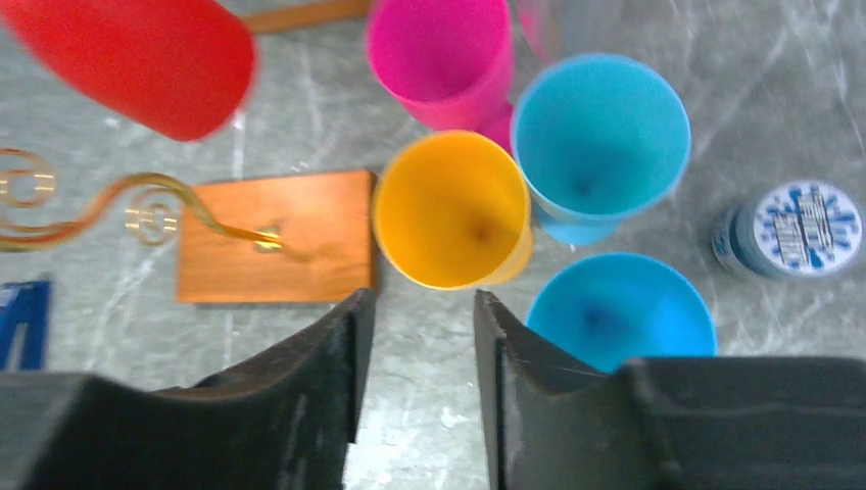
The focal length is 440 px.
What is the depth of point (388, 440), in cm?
39.4
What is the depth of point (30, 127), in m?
0.550
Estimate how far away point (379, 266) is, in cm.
41.3
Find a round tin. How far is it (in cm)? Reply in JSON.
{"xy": [785, 235], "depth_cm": 27.4}
